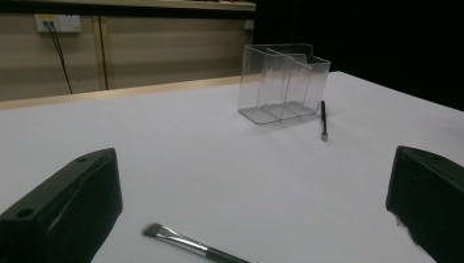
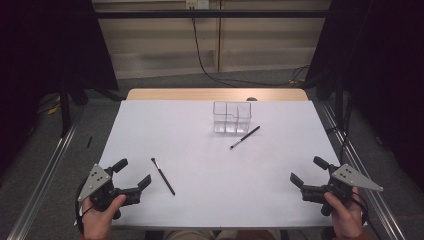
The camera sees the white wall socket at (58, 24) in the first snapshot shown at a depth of 123.5 cm.
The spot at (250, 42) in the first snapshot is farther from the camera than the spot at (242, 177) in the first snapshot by 161.6 cm.
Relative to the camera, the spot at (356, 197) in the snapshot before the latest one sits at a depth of 28.6 cm.
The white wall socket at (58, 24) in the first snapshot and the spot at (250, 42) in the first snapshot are 112.0 cm apart.
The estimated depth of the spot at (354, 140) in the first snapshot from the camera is 40.1 cm.
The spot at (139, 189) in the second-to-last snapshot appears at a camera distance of 25.6 cm.
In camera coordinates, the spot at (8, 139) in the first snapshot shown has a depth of 30.6 cm.
